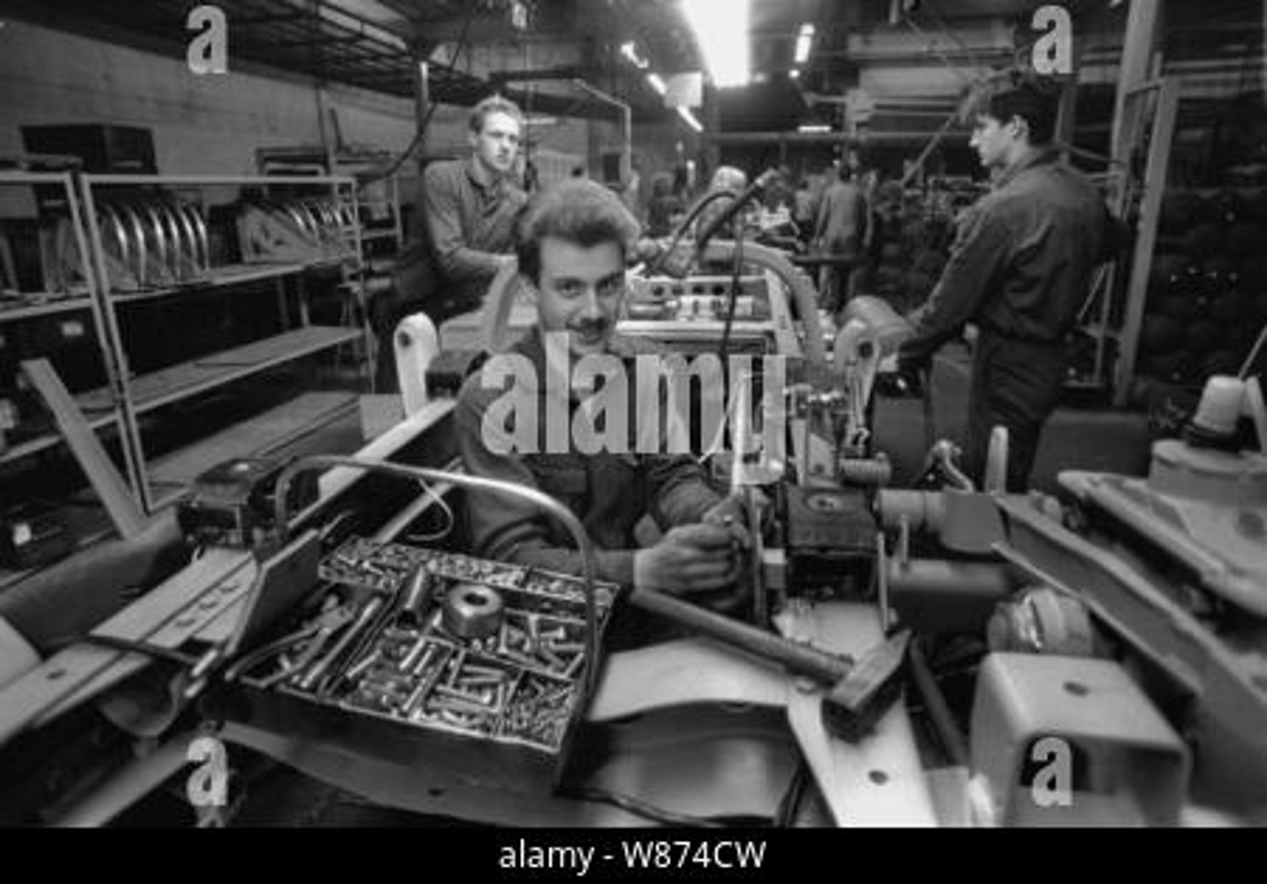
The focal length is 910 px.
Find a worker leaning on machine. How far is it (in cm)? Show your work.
Pixel: (603, 480)
Edges: (539, 195), (629, 584)
Span in pixels = sqrt((629 - 539)**2 + (584 - 195)**2) = 399 px
Actual span ~ 65.9 cm
Distance from the camera = focal length * actual span / span in pixels = 910 * 65.9 / 399 = 150.3 cm
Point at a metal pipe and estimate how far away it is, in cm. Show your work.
Pixel: (468, 485)
Edges: (302, 457), (592, 578)
Span in pixels = sqrt((592 - 302)**2 + (578 - 457)**2) = 314 px
Actual span ~ 39.5 cm
Distance from the camera = focal length * actual span / span in pixels = 910 * 39.5 / 314 = 114.5 cm
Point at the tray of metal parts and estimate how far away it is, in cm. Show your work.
Pixel: (435, 665)
Edges: (257, 657), (584, 671)
Span in pixels = sqrt((584 - 257)**2 + (671 - 657)**2) = 327 px
Actual span ~ 37.3 cm
Distance from the camera = focal length * actual span / span in pixels = 910 * 37.3 / 327 = 103.8 cm
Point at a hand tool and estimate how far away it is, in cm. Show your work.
Pixel: (803, 660)
Edges: (632, 595), (893, 699)
Span in pixels = sqrt((893 - 632)**2 + (699 - 595)**2) = 281 px
Actual span ~ 31.3 cm
Distance from the camera = focal length * actual span / span in pixels = 910 * 31.3 / 281 = 101.4 cm
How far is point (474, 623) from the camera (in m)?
1.08
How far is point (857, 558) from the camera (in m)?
1.16
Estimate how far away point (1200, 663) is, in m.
0.88
